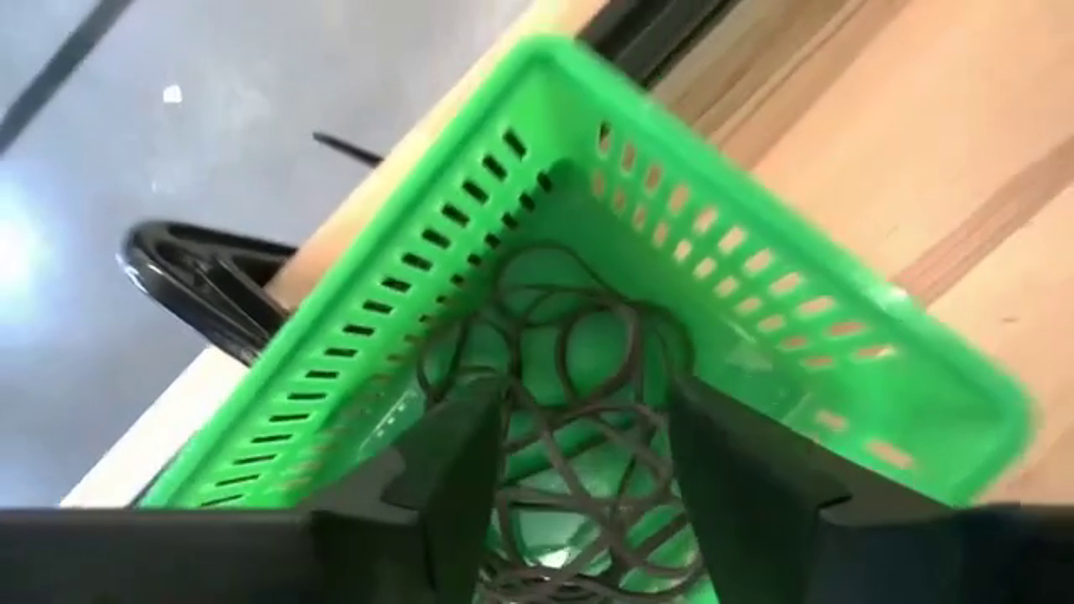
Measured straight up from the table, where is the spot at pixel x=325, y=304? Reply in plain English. Relative to the table, the height of the spot at pixel x=325, y=304 is 51 millimeters.
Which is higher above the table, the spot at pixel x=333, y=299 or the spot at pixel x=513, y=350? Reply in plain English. Of the spot at pixel x=333, y=299 and the spot at pixel x=513, y=350, the spot at pixel x=333, y=299 is higher.
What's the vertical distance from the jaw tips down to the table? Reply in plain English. The fingertips are 43 millimeters off the table.
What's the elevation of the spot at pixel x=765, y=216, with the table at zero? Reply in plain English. Relative to the table, the height of the spot at pixel x=765, y=216 is 55 millimeters.
